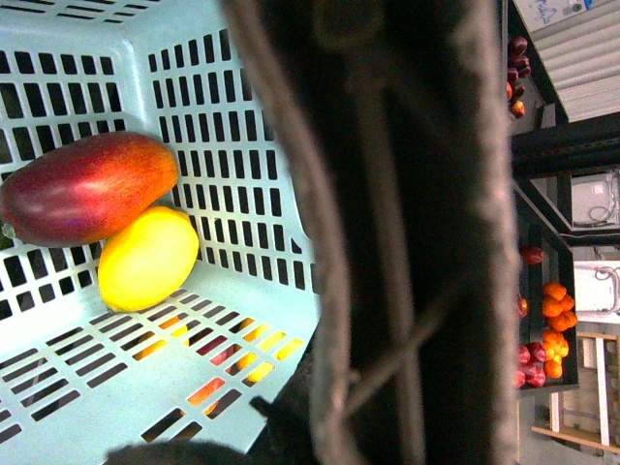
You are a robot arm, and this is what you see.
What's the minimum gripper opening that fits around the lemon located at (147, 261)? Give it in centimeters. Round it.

8 centimeters

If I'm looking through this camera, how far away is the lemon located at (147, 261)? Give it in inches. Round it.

11 inches

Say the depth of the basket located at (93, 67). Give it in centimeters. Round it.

27 centimeters

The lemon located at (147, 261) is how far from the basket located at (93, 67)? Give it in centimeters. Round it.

14 centimeters

